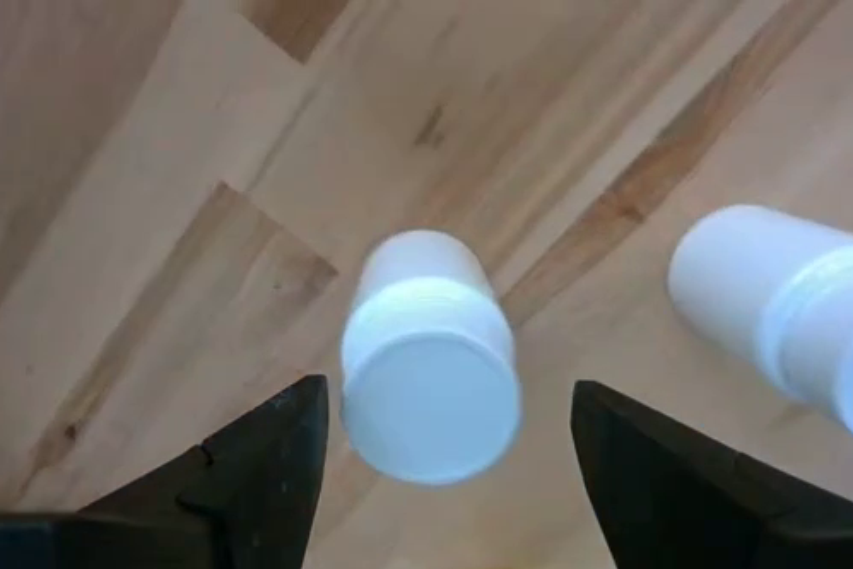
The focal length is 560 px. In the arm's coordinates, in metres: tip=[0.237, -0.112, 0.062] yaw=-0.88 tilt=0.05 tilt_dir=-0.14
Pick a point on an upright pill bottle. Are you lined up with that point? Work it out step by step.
Upright pill bottle: at (429, 380)
Spot straight below the gripper: (458, 408)
Error right in the image ~ -0.007 m
Error up in the image ~ 0.011 m
Image right, in the arm's axes = (cos(yaw), sin(yaw)) = (cos(-0.88), sin(-0.88)) = (0.637, -0.771)
Image up, in the arm's axes = (-sin(yaw), cos(yaw)) = (0.771, 0.637)
Move = error right * image right + error up * image up = -0.007 * (0.637, -0.771) + 0.011 * (0.771, 0.637) = (0.004, 0.012) m
Goal = tip + move = (0.237, -0.112) + (0.004, 0.012) = (0.241, -0.100) m
Length of the move = sqrt(0.004**2 + 0.012**2) = 0.013 m
Lined up (within 0.02 m)? 0.013 < 0.02, so yes
